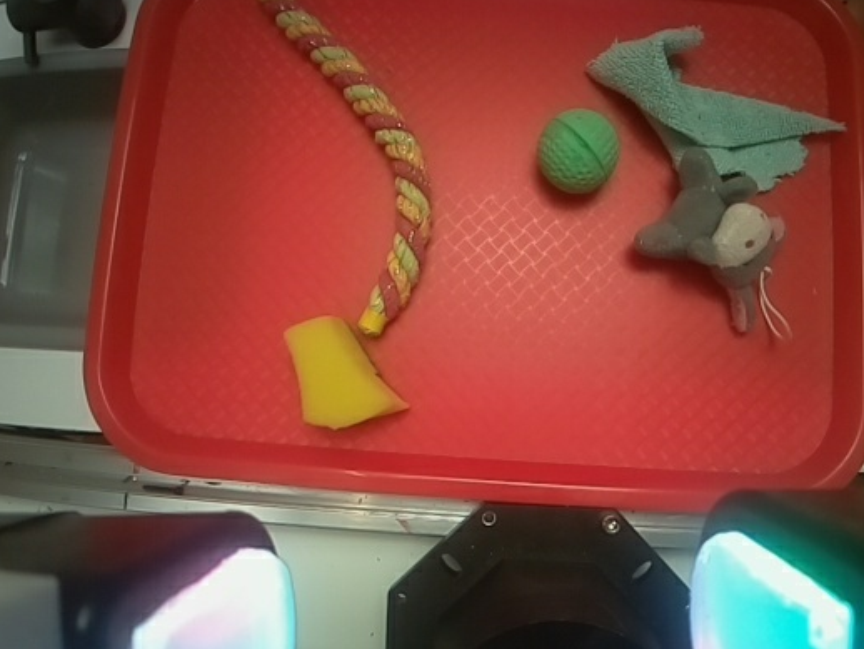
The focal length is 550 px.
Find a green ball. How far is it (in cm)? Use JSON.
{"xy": [577, 152], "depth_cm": 26.2}
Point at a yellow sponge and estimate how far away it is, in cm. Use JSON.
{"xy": [341, 374], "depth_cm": 25.8}
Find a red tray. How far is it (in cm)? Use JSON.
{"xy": [502, 417], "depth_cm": 28.3}
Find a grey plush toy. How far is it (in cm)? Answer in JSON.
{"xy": [711, 231], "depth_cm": 25.8}
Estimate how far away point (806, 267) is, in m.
0.286
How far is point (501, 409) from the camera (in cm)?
28.3
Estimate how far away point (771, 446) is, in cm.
27.9
